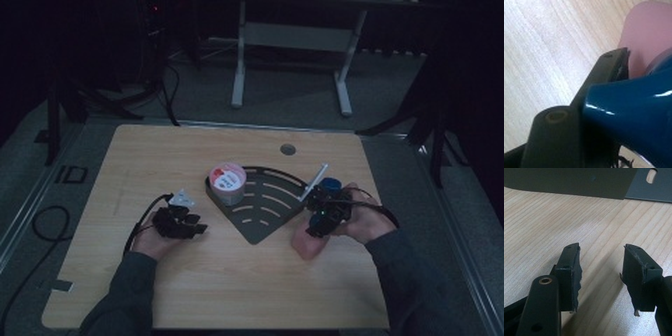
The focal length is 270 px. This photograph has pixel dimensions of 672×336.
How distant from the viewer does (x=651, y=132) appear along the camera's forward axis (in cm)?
7.0

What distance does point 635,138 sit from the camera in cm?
7.2

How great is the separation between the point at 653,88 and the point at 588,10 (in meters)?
0.148

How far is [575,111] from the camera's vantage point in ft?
0.252

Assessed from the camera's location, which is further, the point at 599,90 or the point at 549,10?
the point at 549,10

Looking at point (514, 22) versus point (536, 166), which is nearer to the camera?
point (536, 166)

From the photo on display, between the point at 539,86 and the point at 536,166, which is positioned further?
the point at 539,86

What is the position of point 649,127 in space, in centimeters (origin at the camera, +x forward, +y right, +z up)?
(7.0, 1.6, -1.1)

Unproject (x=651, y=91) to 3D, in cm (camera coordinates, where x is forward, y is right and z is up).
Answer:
(7.1, 1.7, -0.2)

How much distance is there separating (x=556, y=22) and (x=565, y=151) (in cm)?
16.2

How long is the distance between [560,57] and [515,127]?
2.55 inches

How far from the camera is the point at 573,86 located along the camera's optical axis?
0.720 feet

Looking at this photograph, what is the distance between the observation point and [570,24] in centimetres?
21.1

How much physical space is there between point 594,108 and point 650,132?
0.053ft

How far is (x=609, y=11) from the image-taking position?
204mm

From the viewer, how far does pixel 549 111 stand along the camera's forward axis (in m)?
0.079

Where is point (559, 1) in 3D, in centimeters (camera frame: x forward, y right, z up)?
(20.9, -2.1, 6.2)

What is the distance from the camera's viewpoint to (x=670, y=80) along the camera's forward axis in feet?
0.230

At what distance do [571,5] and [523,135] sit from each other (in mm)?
107

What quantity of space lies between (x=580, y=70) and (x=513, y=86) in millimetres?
52

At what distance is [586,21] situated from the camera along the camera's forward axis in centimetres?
20.8
